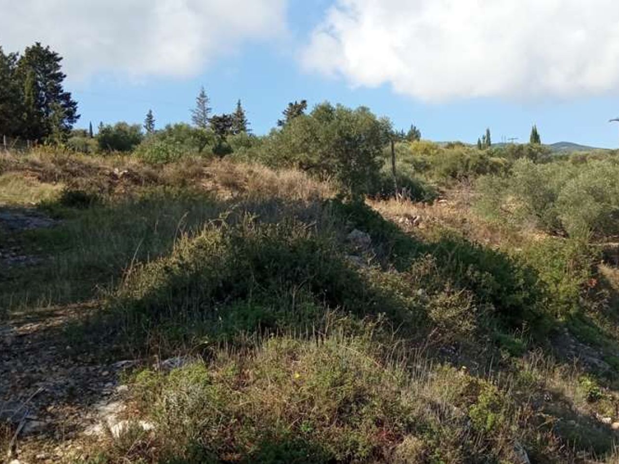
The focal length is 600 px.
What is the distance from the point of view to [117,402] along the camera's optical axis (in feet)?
14.3

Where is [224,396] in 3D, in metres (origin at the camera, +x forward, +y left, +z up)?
(4.15, 0.57, -1.12)

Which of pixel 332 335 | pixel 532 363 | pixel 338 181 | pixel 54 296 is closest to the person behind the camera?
pixel 332 335

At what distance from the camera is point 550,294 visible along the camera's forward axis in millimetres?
13690

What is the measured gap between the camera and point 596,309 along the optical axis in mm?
19403

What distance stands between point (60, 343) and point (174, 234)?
3186 mm

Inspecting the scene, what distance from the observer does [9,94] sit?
43012mm

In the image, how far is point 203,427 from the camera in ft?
12.7

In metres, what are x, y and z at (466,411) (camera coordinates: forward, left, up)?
(4.87, -1.30, -1.49)

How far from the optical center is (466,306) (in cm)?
849

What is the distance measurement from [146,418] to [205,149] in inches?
1376

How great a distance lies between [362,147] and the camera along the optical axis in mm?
27437

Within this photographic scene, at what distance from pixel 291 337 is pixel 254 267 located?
1.51 m

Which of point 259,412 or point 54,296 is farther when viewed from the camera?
point 54,296

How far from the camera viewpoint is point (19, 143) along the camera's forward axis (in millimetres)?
34746

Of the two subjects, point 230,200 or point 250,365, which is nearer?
point 250,365

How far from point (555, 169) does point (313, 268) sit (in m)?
31.7

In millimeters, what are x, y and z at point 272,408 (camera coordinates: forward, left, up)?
(4089, 248, -1194)

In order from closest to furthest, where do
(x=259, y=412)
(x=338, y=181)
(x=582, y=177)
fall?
(x=259, y=412) < (x=338, y=181) < (x=582, y=177)

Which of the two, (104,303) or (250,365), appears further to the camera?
(104,303)

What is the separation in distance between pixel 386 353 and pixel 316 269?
5.10 ft

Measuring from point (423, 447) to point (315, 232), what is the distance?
4.47 meters

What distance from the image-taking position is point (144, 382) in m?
4.35
